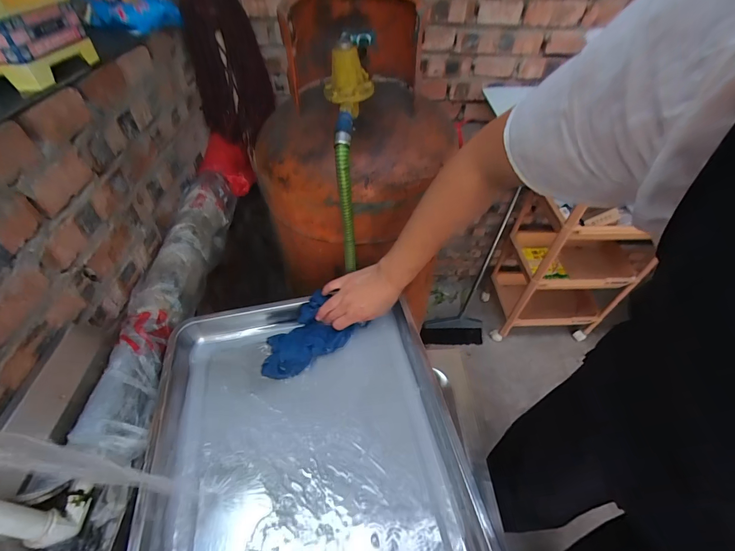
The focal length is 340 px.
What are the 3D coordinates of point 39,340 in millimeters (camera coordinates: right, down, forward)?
(-431, 86, 448)

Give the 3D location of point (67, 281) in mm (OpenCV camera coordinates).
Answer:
(-433, 8, 493)

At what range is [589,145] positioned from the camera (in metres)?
0.248

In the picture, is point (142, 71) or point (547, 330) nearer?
point (142, 71)

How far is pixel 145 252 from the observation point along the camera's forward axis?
663 mm

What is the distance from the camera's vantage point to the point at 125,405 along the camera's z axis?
0.464 m

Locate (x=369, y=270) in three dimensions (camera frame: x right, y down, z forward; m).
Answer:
(0.002, -0.008, 0.537)

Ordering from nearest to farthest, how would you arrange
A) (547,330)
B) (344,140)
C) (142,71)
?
(344,140) → (142,71) → (547,330)

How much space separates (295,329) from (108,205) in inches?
15.07

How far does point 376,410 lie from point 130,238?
0.540 m

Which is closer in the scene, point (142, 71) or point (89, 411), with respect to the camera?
point (89, 411)

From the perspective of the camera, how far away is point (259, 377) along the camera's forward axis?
1.760 ft

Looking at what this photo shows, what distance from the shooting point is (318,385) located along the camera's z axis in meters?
0.525

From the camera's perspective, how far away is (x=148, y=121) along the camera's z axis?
682mm

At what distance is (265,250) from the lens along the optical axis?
1406 mm

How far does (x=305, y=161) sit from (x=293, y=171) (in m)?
0.026

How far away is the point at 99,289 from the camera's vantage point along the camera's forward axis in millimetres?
558

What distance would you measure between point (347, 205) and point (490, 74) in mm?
768

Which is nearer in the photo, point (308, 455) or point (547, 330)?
point (308, 455)

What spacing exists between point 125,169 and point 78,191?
118 mm

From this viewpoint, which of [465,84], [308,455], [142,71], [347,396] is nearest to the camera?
[308,455]

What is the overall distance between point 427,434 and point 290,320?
0.942 ft

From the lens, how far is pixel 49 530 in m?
0.375
